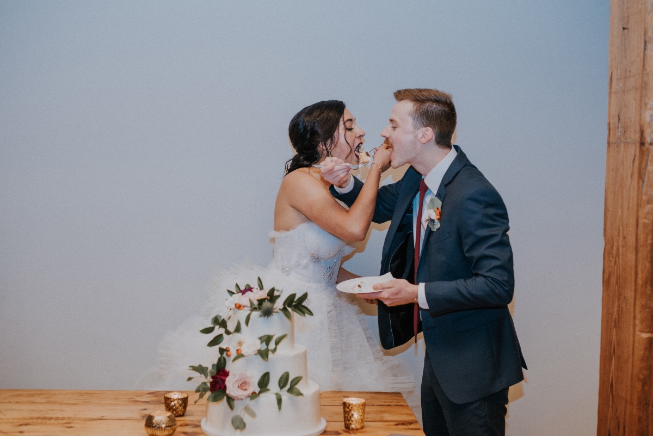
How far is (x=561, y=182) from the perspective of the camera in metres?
3.81

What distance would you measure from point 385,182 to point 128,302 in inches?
76.7

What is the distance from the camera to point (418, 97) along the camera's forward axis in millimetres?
2689

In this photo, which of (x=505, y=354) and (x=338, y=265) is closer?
(x=505, y=354)

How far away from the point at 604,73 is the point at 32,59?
3854 mm

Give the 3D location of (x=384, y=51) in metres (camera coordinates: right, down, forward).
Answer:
(0.39, -1.10, 3.81)

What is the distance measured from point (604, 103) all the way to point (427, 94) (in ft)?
5.78

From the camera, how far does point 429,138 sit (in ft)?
8.59

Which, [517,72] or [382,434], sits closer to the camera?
[382,434]

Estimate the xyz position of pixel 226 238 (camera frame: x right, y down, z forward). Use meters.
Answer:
(-0.68, 0.14, 3.91)

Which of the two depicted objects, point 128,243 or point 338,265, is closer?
point 338,265

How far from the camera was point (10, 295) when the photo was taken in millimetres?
3986

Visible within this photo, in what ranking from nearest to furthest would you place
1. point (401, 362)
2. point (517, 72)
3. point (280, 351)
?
point (280, 351), point (401, 362), point (517, 72)

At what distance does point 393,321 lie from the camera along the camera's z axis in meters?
2.81

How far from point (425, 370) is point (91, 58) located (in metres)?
3.00

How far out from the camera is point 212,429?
1985 mm

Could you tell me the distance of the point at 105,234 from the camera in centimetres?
396

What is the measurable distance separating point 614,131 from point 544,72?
5.21 feet

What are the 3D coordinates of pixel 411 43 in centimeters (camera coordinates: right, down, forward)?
(56, -115, 380)

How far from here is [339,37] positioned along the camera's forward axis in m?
3.82

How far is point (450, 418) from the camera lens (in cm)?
242

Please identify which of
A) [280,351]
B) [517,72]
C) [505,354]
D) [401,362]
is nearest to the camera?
[280,351]

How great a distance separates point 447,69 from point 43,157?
9.21 ft
